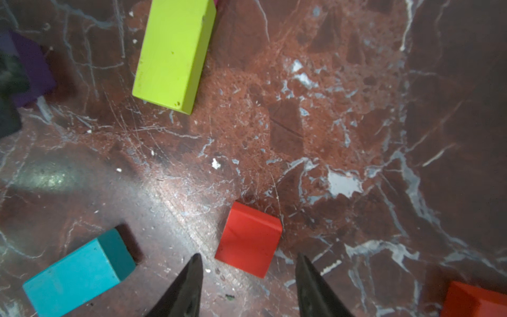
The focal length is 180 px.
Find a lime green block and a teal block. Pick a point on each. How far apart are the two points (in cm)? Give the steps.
Lime green block: pixel (180, 21), depth ~ 9.4 cm
Teal block: pixel (94, 269), depth ~ 10.6 cm
Difference in the image plane ~ 14.1 cm
Depth difference = 10.6 - 9.4 = 1.2 cm
Straight-line distance = sqrt(difference in the image plane**2 + depth difference**2) = sqrt(14.1**2 + 1.2**2) = 14.2 cm
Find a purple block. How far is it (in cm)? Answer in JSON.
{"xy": [41, 74], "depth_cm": 10.9}
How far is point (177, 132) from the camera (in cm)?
11.3
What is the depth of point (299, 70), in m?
0.105
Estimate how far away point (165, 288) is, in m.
0.120
